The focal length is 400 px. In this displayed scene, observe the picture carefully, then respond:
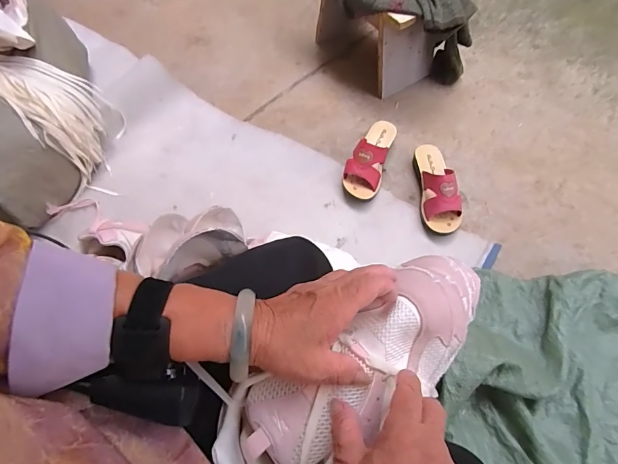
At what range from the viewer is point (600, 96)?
1.04 m

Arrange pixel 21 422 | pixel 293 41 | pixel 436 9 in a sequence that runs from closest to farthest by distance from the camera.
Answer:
pixel 21 422
pixel 436 9
pixel 293 41

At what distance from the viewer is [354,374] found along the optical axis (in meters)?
0.30

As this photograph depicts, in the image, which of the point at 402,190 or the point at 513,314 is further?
the point at 402,190

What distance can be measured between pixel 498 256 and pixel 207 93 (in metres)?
0.83

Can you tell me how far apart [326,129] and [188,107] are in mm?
360

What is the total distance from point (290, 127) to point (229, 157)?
18.0 centimetres

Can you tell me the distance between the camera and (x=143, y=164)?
0.97 metres

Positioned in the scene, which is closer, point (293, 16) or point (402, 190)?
point (402, 190)

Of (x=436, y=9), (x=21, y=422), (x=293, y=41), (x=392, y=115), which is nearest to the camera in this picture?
(x=21, y=422)

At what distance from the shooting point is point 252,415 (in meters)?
0.32

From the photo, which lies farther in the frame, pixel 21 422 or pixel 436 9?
pixel 436 9

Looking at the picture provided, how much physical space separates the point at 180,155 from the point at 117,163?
150 mm

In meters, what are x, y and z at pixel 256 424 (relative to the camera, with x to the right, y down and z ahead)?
(-0.042, 0.153, 0.315)

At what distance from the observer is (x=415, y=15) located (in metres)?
0.84

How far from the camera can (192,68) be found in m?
1.14

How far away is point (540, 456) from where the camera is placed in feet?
2.07

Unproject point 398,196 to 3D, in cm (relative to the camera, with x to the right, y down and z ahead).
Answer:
(20.2, -8.1, 89.9)

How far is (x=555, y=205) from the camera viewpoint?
879 mm

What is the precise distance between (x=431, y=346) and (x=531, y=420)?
0.45 meters

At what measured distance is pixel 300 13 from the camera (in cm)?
120.3

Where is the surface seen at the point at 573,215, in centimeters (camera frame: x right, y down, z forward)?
(58.2, -3.7, 87.1)

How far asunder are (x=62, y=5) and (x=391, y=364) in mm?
1575
